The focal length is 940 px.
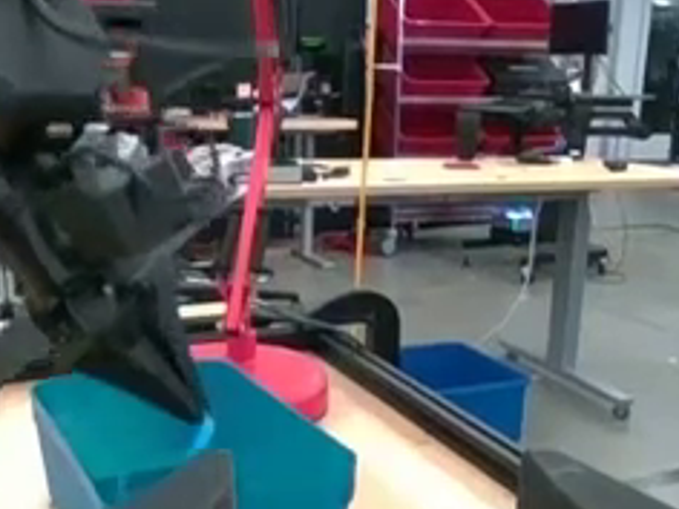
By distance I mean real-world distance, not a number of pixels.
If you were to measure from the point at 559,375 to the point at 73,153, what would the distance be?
2805 millimetres

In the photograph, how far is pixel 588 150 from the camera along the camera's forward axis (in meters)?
3.57

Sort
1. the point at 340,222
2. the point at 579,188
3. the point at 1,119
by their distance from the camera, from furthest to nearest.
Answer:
the point at 340,222, the point at 579,188, the point at 1,119

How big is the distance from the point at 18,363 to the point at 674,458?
8.145 ft

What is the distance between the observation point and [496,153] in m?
3.53

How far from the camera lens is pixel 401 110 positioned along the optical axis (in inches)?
139.43

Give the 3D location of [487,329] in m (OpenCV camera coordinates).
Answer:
(0.549, 0.284, 3.524)

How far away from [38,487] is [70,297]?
6.57 inches

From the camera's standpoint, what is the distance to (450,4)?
12.291 feet

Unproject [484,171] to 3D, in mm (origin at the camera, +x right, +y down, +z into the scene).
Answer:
(422, -240, 2803)

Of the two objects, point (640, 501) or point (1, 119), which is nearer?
point (640, 501)

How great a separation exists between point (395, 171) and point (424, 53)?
1.11 meters

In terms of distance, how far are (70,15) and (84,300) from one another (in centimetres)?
13.0

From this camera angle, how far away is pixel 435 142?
11.804 feet

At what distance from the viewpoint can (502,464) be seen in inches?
22.74

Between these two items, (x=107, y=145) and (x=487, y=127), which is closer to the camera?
(x=107, y=145)

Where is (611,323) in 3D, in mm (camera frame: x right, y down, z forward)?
(1090, 284, 3828)

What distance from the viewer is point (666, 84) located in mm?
5576

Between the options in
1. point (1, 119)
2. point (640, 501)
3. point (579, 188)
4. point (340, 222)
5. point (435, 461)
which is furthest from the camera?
point (340, 222)

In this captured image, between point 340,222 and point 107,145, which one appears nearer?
point 107,145

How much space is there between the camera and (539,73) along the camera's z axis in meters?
3.60

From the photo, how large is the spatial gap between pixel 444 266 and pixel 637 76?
1899 millimetres

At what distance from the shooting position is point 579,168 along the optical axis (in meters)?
2.94
